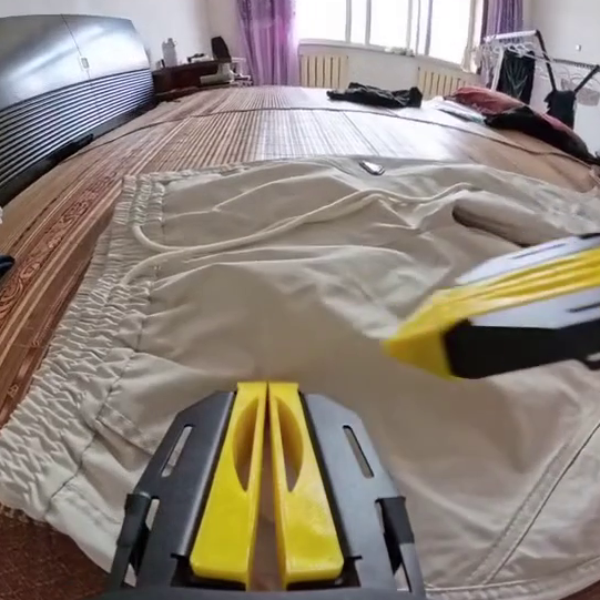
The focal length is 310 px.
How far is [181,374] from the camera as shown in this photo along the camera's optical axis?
22.0cm

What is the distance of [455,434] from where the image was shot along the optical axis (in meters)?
0.221

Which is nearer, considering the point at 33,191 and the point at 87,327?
the point at 87,327

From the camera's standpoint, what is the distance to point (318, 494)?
0.069m

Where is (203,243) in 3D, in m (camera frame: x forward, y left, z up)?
(0.384, 0.117, 0.074)

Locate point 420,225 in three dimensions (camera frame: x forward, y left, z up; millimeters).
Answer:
(409, -159, 104)

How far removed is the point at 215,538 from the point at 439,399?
0.227 m

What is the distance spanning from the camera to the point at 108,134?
4.563ft

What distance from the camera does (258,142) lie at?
31.88 inches

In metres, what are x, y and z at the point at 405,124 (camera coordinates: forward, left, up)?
(1.115, -0.405, 0.684)

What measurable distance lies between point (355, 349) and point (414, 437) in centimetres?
8.4

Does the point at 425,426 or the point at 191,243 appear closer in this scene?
the point at 425,426

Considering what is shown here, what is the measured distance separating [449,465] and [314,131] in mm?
946

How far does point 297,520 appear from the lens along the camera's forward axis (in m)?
0.061

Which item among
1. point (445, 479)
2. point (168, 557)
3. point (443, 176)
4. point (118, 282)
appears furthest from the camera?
point (443, 176)

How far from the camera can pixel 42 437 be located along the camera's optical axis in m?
0.166

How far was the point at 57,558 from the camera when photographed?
12.2 cm

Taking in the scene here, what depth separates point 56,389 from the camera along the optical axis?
20.5 cm

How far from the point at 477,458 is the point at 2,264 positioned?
728 mm

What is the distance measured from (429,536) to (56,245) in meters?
0.637

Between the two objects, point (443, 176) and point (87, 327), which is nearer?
point (87, 327)

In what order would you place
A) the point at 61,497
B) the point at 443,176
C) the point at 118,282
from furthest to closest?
the point at 443,176 → the point at 118,282 → the point at 61,497

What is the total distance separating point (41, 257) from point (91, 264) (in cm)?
16.0
